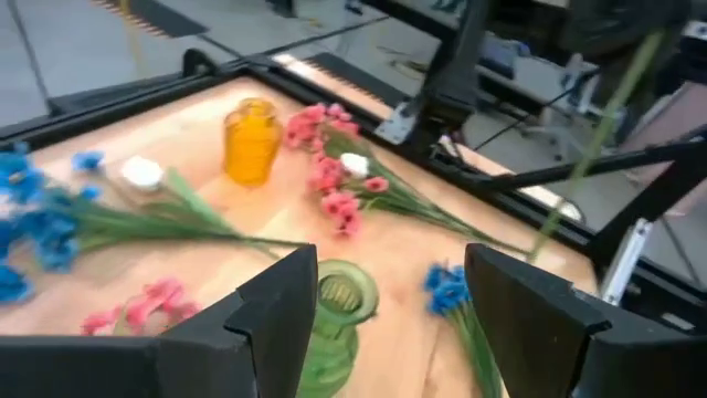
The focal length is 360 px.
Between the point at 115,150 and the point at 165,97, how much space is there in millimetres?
143

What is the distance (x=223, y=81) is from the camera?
65.9 centimetres

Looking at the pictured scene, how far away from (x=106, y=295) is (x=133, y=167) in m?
0.159

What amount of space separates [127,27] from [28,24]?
600mm

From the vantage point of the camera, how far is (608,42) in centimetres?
22.6

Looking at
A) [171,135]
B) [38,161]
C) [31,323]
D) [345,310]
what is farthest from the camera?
[171,135]

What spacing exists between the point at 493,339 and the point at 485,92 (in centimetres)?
124.8

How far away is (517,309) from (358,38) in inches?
179.65

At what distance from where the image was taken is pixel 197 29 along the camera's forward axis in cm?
304.1

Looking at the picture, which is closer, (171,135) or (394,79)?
(171,135)

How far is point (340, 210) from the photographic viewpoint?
1.523 ft

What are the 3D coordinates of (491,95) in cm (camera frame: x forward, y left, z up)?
(119.7, -45.2, 35.9)

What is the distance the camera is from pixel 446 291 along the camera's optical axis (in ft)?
1.368

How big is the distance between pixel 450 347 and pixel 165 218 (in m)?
0.342

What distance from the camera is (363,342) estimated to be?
0.365 meters

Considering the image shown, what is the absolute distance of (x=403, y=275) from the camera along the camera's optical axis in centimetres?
45.3

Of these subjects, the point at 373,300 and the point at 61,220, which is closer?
the point at 373,300

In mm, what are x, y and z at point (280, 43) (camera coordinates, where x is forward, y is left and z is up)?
(3378, 725, 1506)

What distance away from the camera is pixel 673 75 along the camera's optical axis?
0.264 metres

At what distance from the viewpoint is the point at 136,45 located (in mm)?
2580

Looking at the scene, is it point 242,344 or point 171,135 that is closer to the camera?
point 242,344

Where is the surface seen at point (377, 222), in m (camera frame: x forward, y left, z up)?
(0.513, -0.030, -0.029)

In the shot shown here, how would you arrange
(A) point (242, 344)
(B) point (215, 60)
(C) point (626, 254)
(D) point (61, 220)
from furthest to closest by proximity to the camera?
(B) point (215, 60) > (C) point (626, 254) > (D) point (61, 220) > (A) point (242, 344)
